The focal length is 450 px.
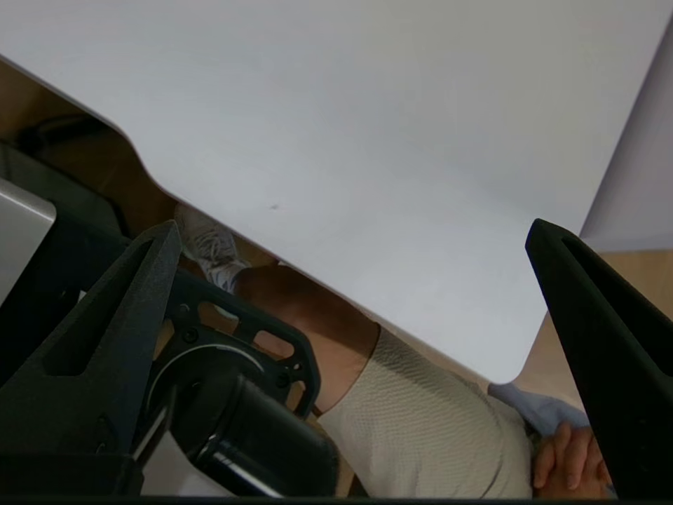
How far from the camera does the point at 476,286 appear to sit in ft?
1.595

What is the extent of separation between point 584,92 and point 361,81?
0.955 ft

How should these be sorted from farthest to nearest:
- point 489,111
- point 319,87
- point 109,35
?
point 489,111 > point 319,87 > point 109,35

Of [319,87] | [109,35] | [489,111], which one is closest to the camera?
[109,35]

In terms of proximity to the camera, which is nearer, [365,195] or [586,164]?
[365,195]

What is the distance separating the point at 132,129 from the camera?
0.380 meters

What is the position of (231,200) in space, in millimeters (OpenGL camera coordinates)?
(-95, 47, -404)

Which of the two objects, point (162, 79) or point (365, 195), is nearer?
point (162, 79)

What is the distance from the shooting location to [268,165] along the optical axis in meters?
0.419

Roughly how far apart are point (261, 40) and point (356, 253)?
0.729 ft

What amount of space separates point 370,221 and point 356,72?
0.151 meters

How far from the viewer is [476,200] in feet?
1.629

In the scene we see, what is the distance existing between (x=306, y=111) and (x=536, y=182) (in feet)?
0.906

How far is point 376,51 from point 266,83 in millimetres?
124

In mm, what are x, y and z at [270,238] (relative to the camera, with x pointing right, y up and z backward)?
(-61, 12, -414)

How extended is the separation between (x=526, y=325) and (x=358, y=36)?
0.352 m

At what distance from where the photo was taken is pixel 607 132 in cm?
56.3

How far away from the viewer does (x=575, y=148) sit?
547mm

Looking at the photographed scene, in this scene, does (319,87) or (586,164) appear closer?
(319,87)

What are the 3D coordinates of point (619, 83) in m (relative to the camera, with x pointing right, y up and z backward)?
(0.346, 0.207, -0.575)

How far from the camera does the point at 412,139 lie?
0.475 meters

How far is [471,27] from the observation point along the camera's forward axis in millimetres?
509

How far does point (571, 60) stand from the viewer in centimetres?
55.6
